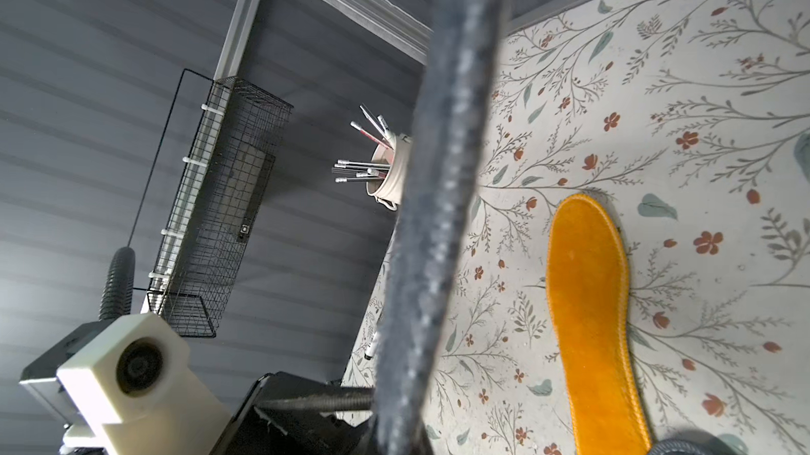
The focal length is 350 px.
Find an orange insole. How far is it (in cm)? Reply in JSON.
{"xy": [587, 278], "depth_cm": 30.3}
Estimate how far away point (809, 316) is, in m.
0.191
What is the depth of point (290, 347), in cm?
75.5
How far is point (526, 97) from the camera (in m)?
0.449
